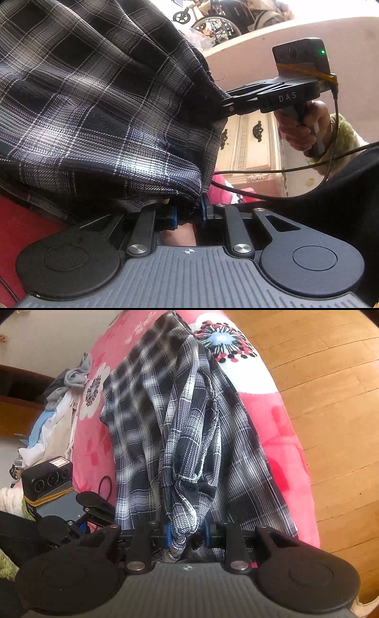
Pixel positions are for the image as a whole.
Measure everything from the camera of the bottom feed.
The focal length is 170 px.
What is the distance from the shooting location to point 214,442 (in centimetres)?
14.6

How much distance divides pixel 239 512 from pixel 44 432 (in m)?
0.788

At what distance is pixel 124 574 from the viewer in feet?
0.167

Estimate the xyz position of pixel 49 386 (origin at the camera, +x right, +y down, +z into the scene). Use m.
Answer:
(-0.614, -0.378, 0.538)

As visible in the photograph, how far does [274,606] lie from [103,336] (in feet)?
3.739

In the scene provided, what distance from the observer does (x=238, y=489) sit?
0.572 ft

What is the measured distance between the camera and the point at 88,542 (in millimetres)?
66

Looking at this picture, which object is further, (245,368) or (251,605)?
(245,368)

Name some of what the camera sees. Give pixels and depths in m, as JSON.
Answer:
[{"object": "pink flowered bedspread", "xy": [267, 404], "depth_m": 0.194}]

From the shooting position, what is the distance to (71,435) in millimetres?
589

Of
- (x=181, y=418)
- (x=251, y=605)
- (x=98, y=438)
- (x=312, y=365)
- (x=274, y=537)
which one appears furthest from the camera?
(x=312, y=365)

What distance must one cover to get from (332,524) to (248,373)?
0.620 m

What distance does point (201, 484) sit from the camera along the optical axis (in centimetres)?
12.8

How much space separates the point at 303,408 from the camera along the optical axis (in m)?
0.564

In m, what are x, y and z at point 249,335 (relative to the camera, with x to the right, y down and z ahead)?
(0.329, -0.731, 0.697)

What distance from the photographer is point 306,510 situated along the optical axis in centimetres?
17.6

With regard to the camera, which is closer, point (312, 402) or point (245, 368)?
point (245, 368)

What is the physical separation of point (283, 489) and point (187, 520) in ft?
0.407
